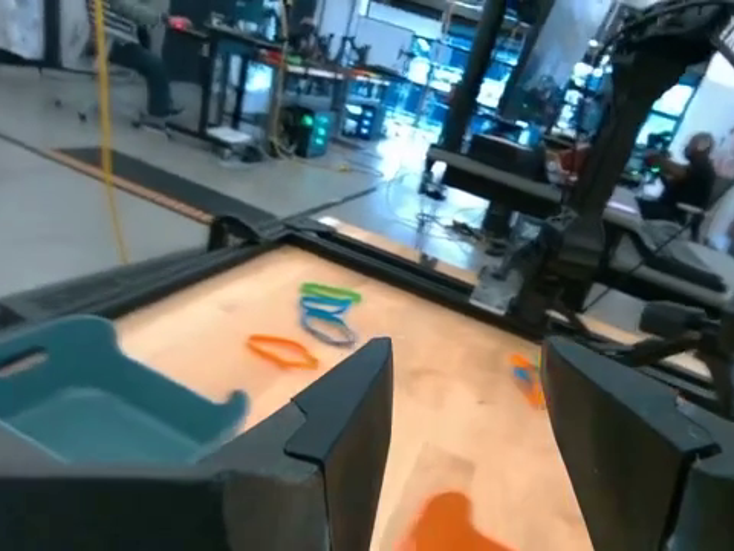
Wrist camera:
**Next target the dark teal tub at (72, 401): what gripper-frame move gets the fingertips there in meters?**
left: 0.255 m; down: 0.142 m; forward: 0.197 m

